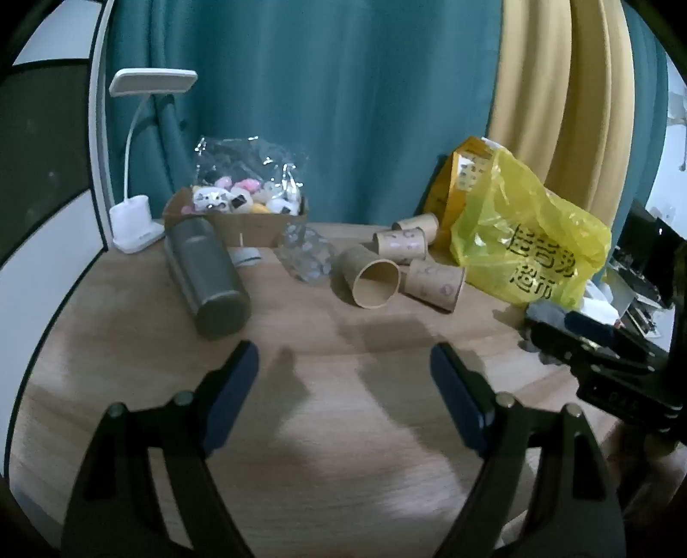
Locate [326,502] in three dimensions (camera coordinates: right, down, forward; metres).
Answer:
(-0.013, 0.182, 0.157)

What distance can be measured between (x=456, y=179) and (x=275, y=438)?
1.751 feet

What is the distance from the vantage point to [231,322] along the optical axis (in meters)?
0.272

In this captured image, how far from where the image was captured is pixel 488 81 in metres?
0.420

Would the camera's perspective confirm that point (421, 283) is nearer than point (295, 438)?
No

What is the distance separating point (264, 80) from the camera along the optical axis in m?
0.361

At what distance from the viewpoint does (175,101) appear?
321 millimetres

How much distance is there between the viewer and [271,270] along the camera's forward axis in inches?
15.86

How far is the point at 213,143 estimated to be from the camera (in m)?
0.388

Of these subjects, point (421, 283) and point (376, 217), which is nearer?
point (421, 283)

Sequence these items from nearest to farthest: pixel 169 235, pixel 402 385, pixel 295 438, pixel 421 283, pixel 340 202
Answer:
pixel 295 438 → pixel 402 385 → pixel 169 235 → pixel 421 283 → pixel 340 202

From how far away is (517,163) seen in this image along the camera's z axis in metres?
0.349

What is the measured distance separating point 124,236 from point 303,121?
1.355ft

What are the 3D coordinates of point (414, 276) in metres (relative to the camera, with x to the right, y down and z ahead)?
(0.105, -0.003, 0.376)

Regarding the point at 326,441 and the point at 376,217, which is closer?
the point at 326,441

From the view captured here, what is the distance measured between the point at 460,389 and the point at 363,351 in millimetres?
229

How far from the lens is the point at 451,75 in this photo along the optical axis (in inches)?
15.48

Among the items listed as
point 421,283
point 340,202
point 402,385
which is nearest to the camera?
point 402,385

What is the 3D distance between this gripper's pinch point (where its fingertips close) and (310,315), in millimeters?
211

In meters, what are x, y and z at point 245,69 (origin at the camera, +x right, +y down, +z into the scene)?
(-0.173, -0.373, 0.336)

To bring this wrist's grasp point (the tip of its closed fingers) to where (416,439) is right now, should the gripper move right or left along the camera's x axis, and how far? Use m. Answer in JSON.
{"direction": "right", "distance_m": 0.073}

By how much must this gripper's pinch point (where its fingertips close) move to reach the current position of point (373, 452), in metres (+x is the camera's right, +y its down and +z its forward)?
(0.029, 0.124, 0.071)

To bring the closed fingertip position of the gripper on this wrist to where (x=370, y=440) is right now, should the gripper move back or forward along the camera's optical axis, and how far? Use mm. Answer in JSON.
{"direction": "forward", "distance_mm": 81}

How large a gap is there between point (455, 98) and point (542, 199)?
0.289 meters

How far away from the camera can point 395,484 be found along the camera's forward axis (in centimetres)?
17.6

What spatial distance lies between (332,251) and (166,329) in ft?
0.851

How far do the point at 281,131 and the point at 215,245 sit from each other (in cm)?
28.6
